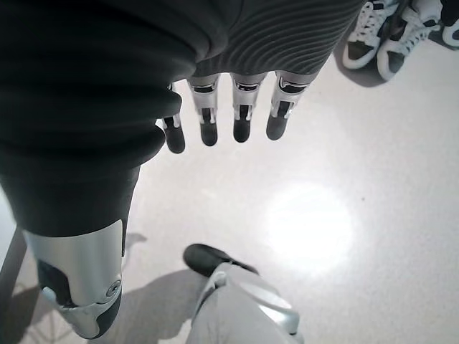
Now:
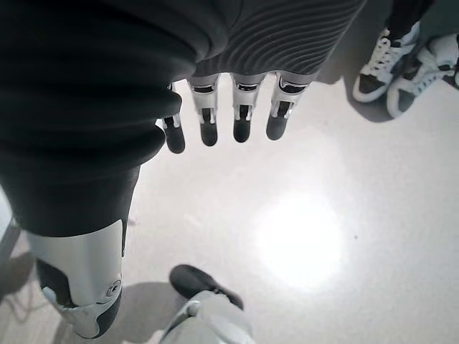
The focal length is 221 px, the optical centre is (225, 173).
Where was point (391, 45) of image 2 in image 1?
[374, 8]
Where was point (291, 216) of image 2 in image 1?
[296, 186]
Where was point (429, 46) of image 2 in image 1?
[412, 5]
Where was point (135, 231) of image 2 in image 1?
[145, 217]
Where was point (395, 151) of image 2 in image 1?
[392, 112]
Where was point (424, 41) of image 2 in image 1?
[407, 1]
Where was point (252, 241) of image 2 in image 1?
[261, 214]
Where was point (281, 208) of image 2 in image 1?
[285, 179]
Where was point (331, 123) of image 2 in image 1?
[325, 93]
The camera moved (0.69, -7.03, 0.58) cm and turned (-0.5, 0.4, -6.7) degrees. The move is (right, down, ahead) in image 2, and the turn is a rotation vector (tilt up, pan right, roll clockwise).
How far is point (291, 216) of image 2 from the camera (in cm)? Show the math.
Same point in image 1: (296, 186)
Lens distortion: small
With the camera's turn undone = (296, 186) rotated by (0.5, -0.4, 6.7) degrees = (292, 192)
Parallax in y = 192 - 216 = -24 px
Pixels from centre = 192 - 173 = 19 px
Depth = (focal length · move down - pixels from centre · move ahead) / parallax = (221 · (-7.03) - 19 · 0.58) / (-24) = (-1553.63 - 11.02) / (-24) = -1564.65 / (-24) = 65.2 cm
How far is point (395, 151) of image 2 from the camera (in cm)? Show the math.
Same point in image 1: (392, 112)
Lens distortion: small
With the camera's turn undone = (392, 112) rotated by (0.5, -0.4, 6.7) degrees = (396, 130)
Parallax in y = 130 - 151 = -21 px
Pixels from centre = 130 - 173 = -43 px
Depth = (focal length · move down - pixels from centre · move ahead) / parallax = (221 · (-7.03) - (-43) · 0.58) / (-21) = (-1553.63 - (-24.94)) / (-21) = -1528.69 / (-21) = 72.8 cm
